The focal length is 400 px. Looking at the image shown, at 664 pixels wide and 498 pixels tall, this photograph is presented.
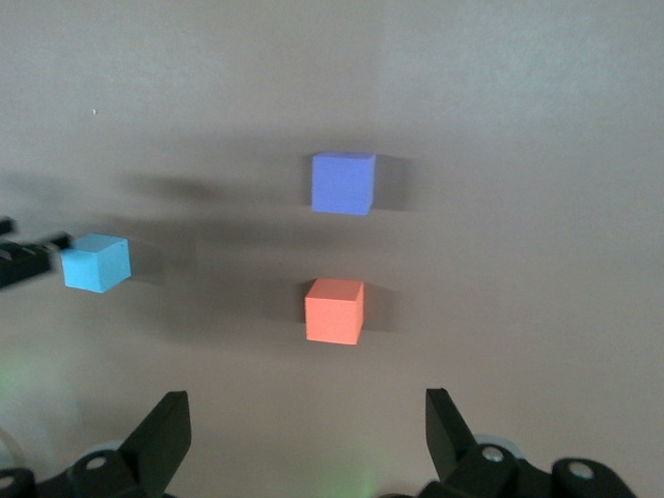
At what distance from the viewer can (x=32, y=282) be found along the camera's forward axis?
0.648m

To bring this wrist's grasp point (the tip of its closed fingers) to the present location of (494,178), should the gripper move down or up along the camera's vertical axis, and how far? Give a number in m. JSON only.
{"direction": "up", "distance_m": 0.140}

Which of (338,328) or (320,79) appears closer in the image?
(320,79)

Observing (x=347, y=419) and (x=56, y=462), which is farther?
(x=56, y=462)

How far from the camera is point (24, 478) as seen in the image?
0.096 metres

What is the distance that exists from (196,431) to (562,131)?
2.306 ft

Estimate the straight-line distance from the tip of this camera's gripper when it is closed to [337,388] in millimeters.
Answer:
454

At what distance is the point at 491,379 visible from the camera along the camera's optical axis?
534 mm

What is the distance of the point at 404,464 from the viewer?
61.8 cm

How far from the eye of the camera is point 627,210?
0.428 meters

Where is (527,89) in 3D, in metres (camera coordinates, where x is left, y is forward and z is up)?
(-0.199, 0.410, 0.166)

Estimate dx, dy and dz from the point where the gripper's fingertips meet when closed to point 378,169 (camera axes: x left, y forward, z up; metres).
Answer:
(-0.062, 0.307, 0.155)

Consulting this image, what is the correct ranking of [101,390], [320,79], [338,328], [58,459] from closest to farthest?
1. [320,79]
2. [338,328]
3. [101,390]
4. [58,459]

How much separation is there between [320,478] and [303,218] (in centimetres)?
45.0

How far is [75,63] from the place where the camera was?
507 mm

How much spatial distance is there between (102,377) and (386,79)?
668mm

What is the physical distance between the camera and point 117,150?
0.536 meters

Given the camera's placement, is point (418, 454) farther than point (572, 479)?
Yes

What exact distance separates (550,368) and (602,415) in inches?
3.78

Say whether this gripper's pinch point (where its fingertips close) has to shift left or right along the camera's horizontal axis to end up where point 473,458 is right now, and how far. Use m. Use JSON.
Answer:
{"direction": "right", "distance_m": 0.047}

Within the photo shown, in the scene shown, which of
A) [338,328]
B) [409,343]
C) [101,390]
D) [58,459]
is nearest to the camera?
[338,328]

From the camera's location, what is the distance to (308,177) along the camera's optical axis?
1.619 feet

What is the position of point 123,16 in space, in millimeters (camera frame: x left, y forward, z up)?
(251, 473, 279)

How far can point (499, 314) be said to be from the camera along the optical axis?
1.642 feet

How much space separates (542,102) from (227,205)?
1.267ft

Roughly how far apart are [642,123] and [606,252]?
0.138 m

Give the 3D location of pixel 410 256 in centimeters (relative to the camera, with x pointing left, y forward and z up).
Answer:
(-9.4, 50.0, -0.8)
